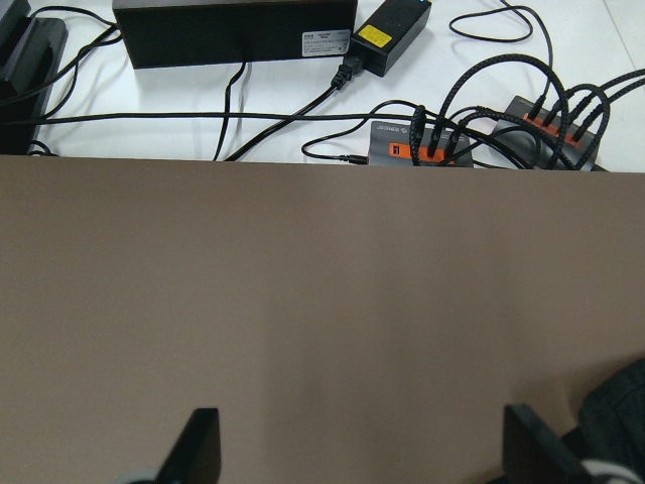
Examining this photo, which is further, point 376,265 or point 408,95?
point 408,95

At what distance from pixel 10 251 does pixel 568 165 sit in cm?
42.3

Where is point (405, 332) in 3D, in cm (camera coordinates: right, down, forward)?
(5.2, 5.5, 29.5)

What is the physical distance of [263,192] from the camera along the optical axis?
33.8cm

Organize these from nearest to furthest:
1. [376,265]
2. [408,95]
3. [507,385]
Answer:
[507,385] → [376,265] → [408,95]

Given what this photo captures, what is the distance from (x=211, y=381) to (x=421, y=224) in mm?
177

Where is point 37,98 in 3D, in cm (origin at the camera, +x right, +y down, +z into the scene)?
(-26.9, -13.8, 44.1)

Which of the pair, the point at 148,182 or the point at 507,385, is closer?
the point at 507,385

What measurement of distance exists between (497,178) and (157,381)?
0.28 meters

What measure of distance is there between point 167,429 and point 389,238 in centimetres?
18.3

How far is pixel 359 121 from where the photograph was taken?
0.45 metres

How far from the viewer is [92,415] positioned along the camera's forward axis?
257 mm

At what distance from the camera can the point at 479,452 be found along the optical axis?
0.26m

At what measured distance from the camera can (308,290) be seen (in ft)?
1.00

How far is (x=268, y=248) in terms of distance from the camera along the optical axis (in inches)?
12.50

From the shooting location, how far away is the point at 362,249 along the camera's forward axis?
322 millimetres

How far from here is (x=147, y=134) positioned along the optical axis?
0.44m

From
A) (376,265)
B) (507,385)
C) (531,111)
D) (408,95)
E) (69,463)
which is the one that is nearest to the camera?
(69,463)

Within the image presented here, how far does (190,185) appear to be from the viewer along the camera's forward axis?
1.105 feet

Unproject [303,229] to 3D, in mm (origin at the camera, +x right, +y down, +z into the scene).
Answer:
(-13, -10, 326)

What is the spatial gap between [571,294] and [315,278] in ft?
0.57

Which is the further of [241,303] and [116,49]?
[116,49]

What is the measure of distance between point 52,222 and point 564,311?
0.35 m
